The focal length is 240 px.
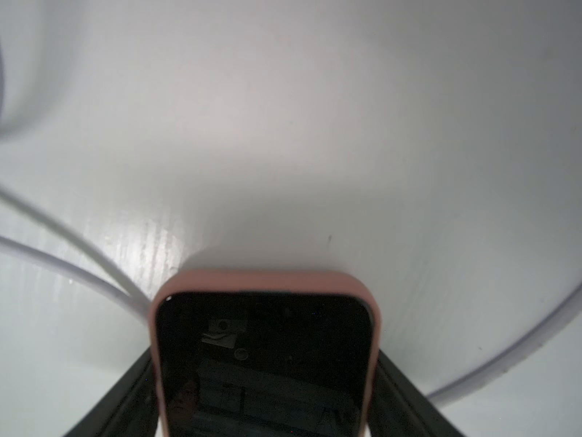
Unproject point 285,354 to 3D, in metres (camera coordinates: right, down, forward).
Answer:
(-0.002, 0.042, 0.081)

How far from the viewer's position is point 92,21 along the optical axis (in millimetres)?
62

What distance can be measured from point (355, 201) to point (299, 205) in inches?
0.75

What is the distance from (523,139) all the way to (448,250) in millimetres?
40

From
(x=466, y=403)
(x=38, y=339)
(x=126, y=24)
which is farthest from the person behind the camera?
(x=466, y=403)

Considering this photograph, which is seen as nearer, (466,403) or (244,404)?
(244,404)

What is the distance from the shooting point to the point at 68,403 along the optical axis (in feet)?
0.30

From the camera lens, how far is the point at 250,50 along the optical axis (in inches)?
2.76

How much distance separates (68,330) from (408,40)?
0.490 ft

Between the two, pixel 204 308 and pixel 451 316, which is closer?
pixel 204 308

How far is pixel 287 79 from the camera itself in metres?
0.07

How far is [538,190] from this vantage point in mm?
93

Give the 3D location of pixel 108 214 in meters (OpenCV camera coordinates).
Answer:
(-0.062, -0.001, 0.076)

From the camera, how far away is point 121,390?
0.07 m

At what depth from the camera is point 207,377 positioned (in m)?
0.08

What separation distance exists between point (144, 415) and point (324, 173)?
0.09 m

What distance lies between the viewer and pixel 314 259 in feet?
0.29
